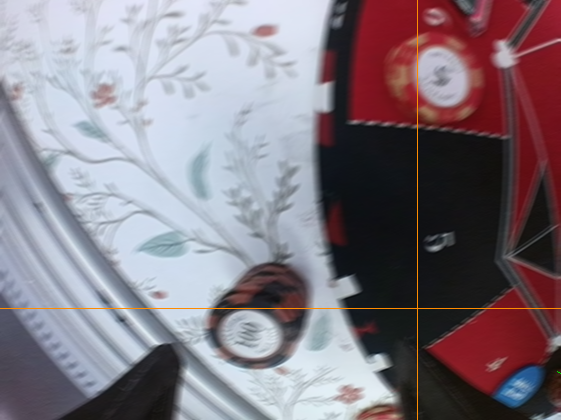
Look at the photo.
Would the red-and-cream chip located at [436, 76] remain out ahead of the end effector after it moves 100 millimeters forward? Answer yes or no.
No.
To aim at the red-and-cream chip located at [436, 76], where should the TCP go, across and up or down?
63 millimeters to the right and 92 millimeters up.
